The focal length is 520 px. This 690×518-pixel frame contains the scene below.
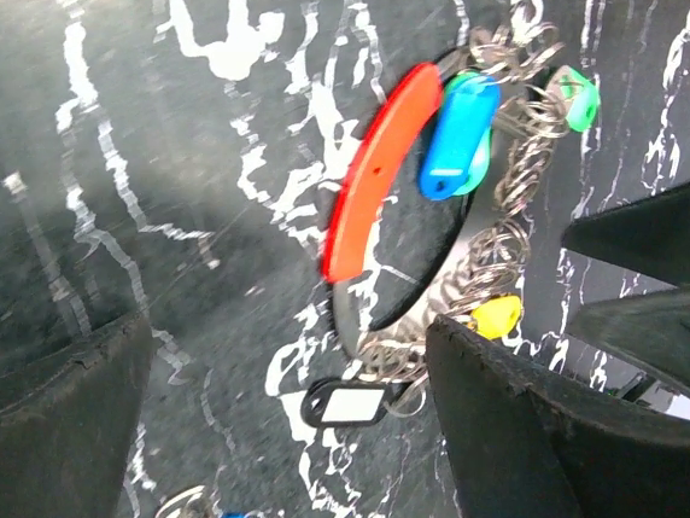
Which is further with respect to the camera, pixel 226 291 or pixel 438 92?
pixel 438 92

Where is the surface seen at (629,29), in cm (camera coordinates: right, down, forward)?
(14.1, -11.4, 27.2)

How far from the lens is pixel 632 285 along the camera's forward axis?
15.29 inches

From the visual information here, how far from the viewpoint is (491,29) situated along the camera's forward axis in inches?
8.04

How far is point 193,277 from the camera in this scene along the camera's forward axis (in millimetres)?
152

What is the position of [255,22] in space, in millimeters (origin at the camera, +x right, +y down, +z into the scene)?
(-25, -65, 140)

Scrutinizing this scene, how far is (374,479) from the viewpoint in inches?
9.91

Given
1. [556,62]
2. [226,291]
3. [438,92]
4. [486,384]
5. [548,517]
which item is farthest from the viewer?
[556,62]

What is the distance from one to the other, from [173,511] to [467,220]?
0.535 feet

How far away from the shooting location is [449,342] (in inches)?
4.99

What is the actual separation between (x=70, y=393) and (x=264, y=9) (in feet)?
0.359

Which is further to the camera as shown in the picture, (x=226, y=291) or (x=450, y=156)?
(x=450, y=156)

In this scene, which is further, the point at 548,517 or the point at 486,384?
the point at 486,384

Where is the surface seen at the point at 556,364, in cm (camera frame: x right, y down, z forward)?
(13.5, 6.7, 34.8)

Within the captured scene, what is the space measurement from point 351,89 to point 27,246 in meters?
0.107

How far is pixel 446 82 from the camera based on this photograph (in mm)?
196

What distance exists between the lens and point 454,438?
12.3 cm

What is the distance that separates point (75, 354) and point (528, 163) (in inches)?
8.45

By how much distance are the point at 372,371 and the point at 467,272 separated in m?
0.064

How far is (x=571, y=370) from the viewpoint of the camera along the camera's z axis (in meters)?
0.367

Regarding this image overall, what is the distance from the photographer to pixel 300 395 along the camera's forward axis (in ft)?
0.653

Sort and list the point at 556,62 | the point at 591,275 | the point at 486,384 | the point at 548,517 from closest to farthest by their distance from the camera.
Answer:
the point at 548,517, the point at 486,384, the point at 556,62, the point at 591,275

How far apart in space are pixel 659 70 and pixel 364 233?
22.9cm
